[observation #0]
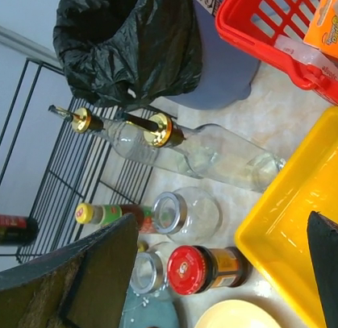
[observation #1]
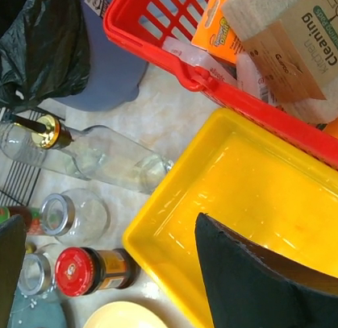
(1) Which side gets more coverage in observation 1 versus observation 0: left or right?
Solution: Right
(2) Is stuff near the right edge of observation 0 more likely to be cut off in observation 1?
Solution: No
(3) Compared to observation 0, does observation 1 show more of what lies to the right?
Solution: Yes
